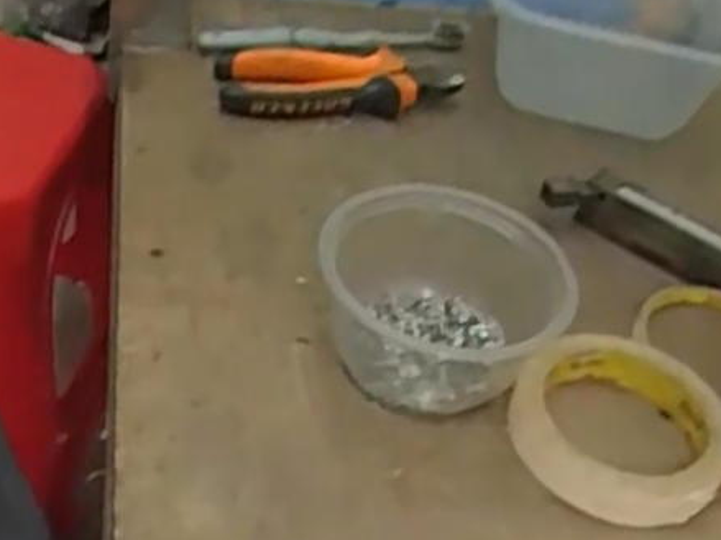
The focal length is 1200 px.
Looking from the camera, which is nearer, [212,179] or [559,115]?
[212,179]

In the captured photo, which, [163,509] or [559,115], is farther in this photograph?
[559,115]

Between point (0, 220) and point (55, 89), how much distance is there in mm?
182

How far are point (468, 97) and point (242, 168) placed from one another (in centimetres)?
16.5

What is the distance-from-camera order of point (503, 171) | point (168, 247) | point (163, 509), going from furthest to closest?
point (503, 171), point (168, 247), point (163, 509)

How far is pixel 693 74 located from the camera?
0.726m

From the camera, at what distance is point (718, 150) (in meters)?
0.765

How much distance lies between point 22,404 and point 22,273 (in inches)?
7.51

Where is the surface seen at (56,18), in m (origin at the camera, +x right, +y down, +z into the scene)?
(-0.397, -0.328, 1.543)

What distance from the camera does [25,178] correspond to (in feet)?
3.336

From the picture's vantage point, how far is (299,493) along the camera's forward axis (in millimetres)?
497

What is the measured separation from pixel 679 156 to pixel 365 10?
0.724ft

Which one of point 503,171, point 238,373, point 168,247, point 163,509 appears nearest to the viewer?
point 163,509

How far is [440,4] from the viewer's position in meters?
0.799

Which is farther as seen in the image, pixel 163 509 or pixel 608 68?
pixel 608 68

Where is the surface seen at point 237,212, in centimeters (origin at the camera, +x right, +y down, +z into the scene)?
(-6.4, -3.0, 62.2)

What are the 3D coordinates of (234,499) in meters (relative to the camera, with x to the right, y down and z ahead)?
(-0.052, 0.094, 0.486)

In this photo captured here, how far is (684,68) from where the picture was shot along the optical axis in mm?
724

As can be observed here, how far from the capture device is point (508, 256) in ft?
1.871

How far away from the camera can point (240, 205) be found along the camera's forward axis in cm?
62.8

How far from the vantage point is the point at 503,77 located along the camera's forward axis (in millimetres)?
737

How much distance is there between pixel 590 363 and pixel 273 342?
15.2 cm

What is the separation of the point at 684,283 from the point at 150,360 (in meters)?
0.298
